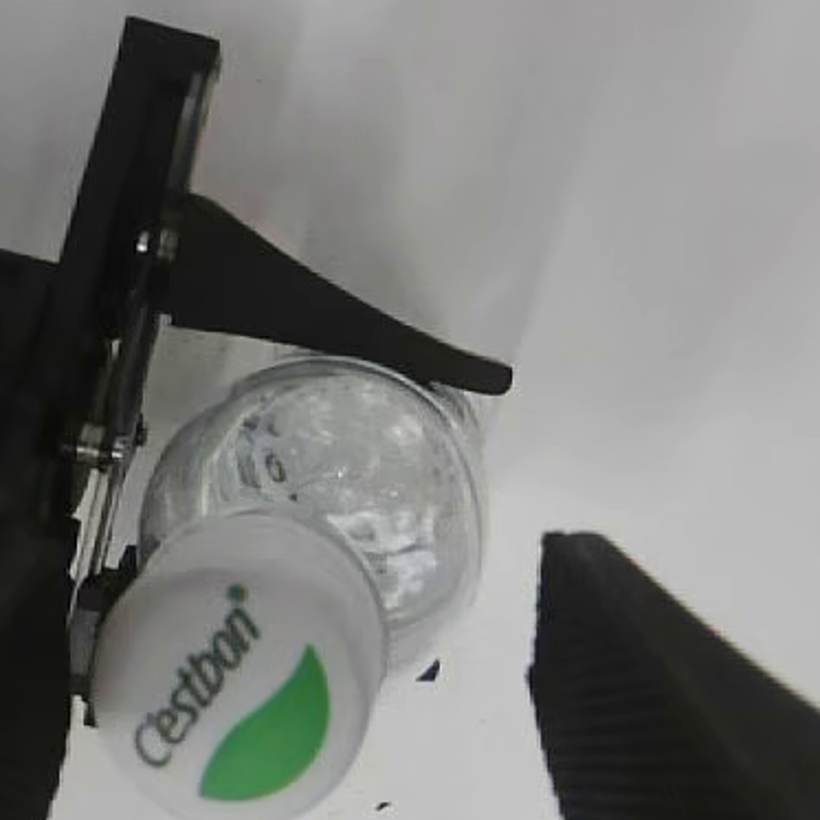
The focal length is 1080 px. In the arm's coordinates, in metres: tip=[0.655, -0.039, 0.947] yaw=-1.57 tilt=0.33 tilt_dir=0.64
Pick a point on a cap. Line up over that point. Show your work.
Cap: pixel (245, 649)
Going straight down, the gripper lands at: (305, 616)
Gap right in the picture: about -0.003 m
Gap up in the picture: about 0.002 m
Picture right, in the arm's axes = (cos(yaw), sin(yaw)) = (cos(-1.57), sin(-1.57)) = (0.001, -1.000)
Picture up, in the arm's axes = (-sin(yaw), cos(yaw)) = (1.000, 0.001)
Move = gap right * picture right + gap up * picture up = -0.003 * (0.001, -1.000) + 0.002 * (1.000, 0.001) = (0.002, 0.003) m
Target = tip + move = (0.655, -0.039) + (0.002, 0.003) = (0.657, -0.036) m
Distance to move = sqrt(0.002^2 + 0.003^2) = 0.004 m
Lined up before moving (within 0.02 m)? 0.004 < 0.02, so yes
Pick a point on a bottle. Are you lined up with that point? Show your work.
Bottle: pixel (322, 607)
Going straight down, the gripper lands at: (305, 616)
Gap right in the picture: about 0.004 m
Gap up in the picture: about 0.005 m
Picture right, in the arm's axes = (cos(yaw), sin(yaw)) = (cos(-1.57), sin(-1.57)) = (0.001, -1.000)
Picture up, in the arm's axes = (-sin(yaw), cos(yaw)) = (1.000, 0.001)
Move = gap right * picture right + gap up * picture up = 0.004 * (0.001, -1.000) + 0.005 * (1.000, 0.001) = (0.005, -0.004) m
Target = tip + move = (0.655, -0.039) + (0.005, -0.004) = (0.660, -0.043) m
Distance to move = sqrt(0.005^2 + (-0.004)^2) = 0.006 m
Lined up (within 0.02 m)? 0.006 < 0.02, so yes
